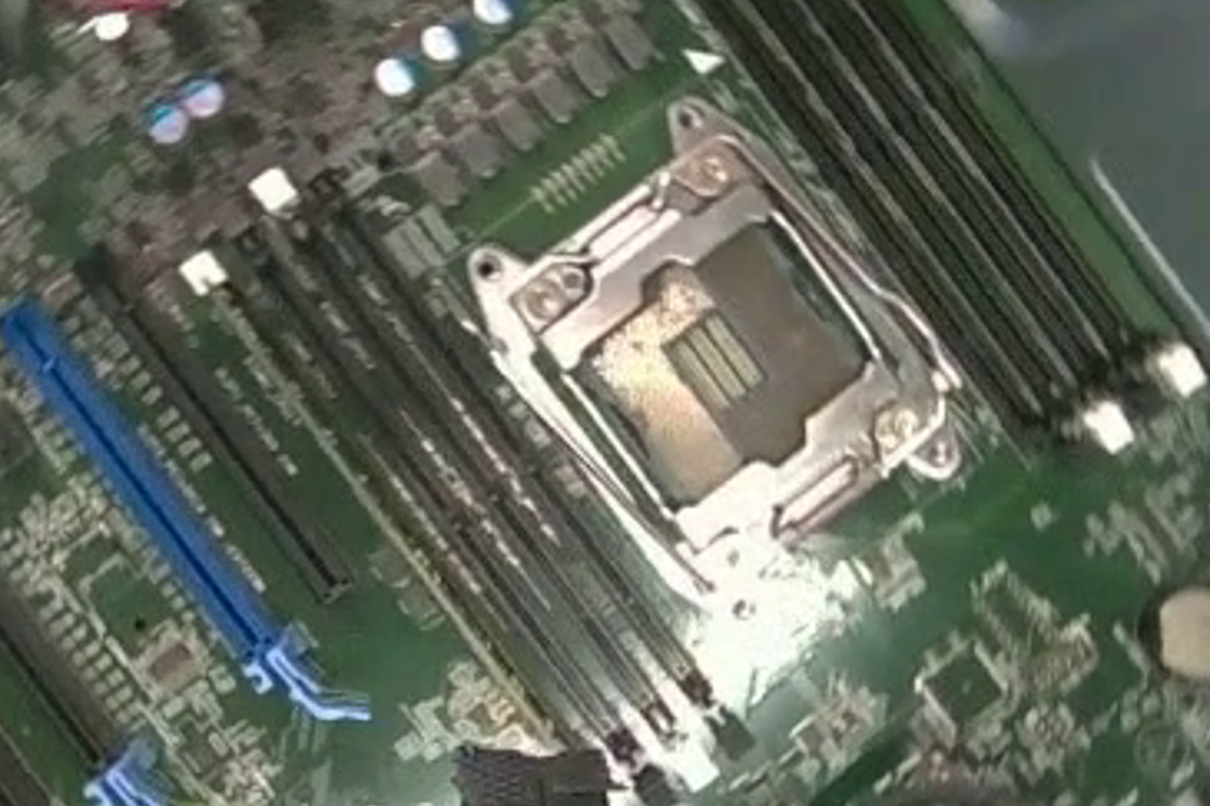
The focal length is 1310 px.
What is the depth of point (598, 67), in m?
0.29
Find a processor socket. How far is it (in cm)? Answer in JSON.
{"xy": [721, 359], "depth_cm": 29.1}
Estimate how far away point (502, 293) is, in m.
0.29
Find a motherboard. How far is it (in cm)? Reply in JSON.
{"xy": [492, 286], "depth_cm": 28.9}
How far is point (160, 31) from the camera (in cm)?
28.7
